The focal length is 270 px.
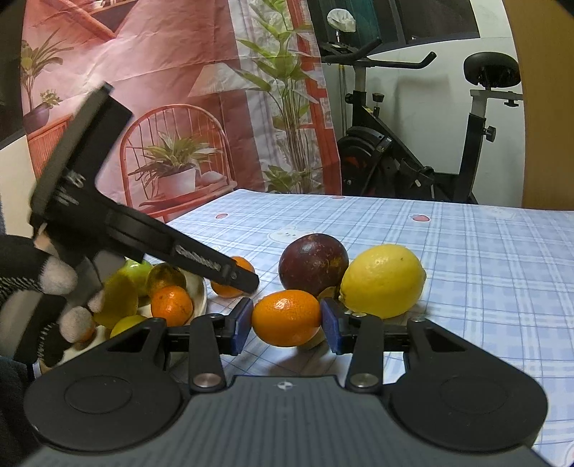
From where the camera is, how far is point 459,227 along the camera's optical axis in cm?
29.7

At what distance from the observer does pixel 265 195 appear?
58.4 centimetres

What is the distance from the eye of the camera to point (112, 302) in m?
0.197

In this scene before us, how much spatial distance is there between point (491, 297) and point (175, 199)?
0.940 meters

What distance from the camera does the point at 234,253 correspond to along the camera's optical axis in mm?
347

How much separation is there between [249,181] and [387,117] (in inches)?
33.36

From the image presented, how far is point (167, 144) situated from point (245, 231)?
627 millimetres

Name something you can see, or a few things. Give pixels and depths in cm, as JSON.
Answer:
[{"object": "printed backdrop", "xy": [161, 107], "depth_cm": 77.7}, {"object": "bowl", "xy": [199, 291], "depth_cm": 23.3}, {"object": "dark purple fruit", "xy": [314, 264], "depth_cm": 20.3}, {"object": "lemon", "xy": [382, 280], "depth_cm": 17.0}]

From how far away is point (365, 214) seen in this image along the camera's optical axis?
39.2cm

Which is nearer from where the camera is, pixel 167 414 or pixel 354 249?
pixel 167 414

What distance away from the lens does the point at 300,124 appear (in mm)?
1054

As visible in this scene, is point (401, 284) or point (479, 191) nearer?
point (401, 284)

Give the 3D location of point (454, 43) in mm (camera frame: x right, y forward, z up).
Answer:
(736, 756, 838)

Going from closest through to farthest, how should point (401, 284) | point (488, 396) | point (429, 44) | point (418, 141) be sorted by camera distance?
1. point (488, 396)
2. point (401, 284)
3. point (429, 44)
4. point (418, 141)

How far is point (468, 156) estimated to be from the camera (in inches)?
28.93

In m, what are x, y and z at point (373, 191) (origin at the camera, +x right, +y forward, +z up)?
(0.416, 1.203, 0.212)

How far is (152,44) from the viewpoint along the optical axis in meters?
0.674

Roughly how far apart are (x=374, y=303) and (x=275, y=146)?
3.136 ft
